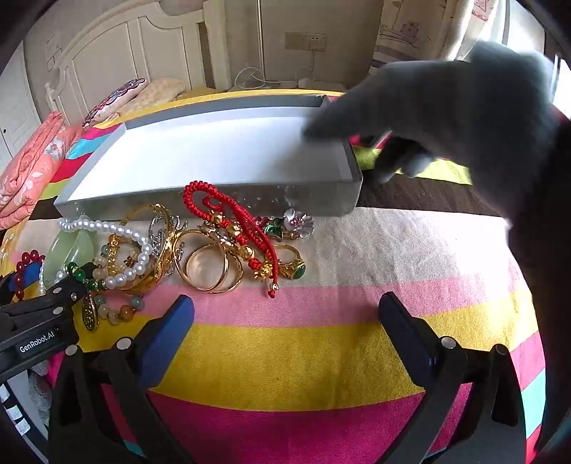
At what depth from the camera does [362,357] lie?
3.82 inches

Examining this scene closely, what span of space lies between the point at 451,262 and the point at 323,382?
122mm

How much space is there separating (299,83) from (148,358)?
0.938 m

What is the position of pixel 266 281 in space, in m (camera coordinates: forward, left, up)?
(0.124, 0.012, -0.026)

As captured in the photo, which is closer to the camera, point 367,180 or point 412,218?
point 412,218

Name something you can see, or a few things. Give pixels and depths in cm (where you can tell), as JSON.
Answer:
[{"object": "striped bedspread", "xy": [286, 357], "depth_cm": 9.9}, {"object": "gold bangles", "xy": [209, 268]}, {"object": "flower brooch", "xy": [298, 223], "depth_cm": 13.3}, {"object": "green-stone ring", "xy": [294, 270]}, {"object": "red cord bracelet", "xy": [228, 218]}]

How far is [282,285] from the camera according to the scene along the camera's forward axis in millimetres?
123

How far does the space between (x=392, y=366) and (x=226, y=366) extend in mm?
88

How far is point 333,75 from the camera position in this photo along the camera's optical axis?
0.804 metres

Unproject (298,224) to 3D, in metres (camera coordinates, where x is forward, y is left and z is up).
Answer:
(0.133, -0.007, 0.007)

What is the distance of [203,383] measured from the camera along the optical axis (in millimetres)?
89

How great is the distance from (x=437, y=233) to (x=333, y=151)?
0.112 meters

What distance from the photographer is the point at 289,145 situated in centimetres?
20.2

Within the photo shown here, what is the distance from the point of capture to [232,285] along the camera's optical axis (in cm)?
12.1

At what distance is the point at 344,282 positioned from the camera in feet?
0.403

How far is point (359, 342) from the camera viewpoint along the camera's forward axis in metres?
0.102

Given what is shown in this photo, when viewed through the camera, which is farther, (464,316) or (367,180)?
(367,180)

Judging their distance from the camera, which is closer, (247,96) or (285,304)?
(285,304)
